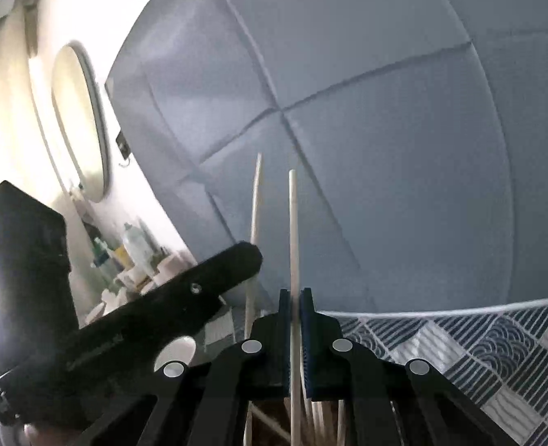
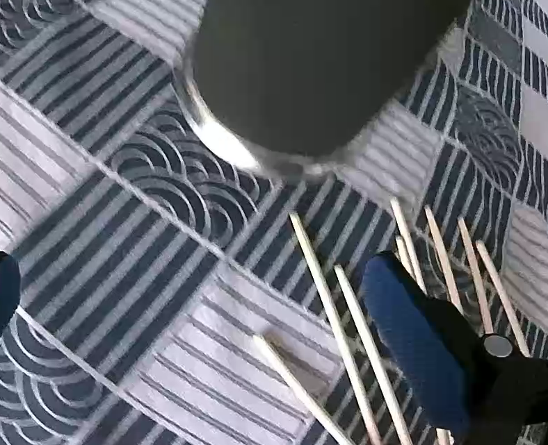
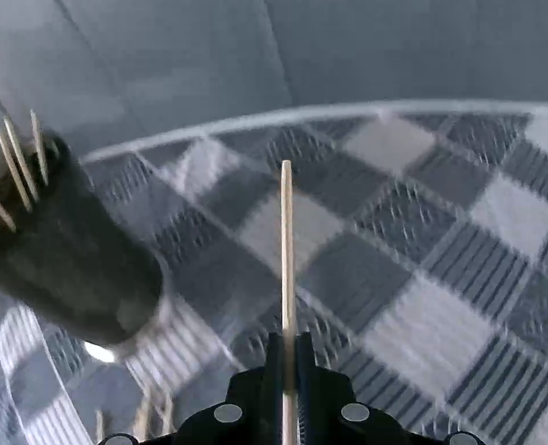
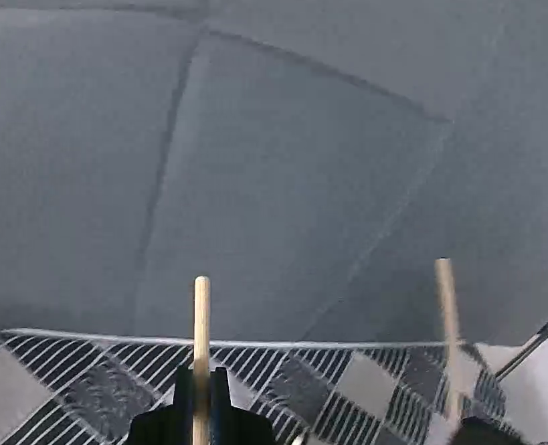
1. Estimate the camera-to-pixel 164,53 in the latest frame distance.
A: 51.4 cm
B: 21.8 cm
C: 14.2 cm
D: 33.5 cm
B
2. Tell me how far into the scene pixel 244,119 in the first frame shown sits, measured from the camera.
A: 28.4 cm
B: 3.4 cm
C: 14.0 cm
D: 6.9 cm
A
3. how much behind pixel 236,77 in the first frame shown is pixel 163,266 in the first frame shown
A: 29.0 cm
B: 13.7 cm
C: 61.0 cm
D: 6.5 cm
A
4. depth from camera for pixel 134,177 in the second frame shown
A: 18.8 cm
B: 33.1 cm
A
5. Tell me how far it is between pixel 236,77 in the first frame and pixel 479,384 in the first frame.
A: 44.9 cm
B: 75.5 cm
A
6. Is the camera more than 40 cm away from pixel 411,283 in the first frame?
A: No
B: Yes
A
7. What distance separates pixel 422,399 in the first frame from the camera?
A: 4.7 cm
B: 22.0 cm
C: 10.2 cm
A
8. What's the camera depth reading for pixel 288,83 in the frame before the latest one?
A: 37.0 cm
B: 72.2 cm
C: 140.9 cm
A
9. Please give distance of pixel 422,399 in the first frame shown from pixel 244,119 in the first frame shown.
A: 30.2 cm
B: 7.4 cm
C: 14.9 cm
A
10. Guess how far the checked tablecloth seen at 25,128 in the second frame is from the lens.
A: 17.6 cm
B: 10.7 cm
A
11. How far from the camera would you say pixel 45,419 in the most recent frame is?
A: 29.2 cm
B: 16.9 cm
A
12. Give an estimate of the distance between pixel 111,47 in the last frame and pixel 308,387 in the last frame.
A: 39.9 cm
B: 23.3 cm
A
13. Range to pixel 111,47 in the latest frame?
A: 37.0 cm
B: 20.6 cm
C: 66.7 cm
B
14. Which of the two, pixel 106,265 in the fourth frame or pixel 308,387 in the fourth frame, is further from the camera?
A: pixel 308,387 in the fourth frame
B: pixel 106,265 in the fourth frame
A
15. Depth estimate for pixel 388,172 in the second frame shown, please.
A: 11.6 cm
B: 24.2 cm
B
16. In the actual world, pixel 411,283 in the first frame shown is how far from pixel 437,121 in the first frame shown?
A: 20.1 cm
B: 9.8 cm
A
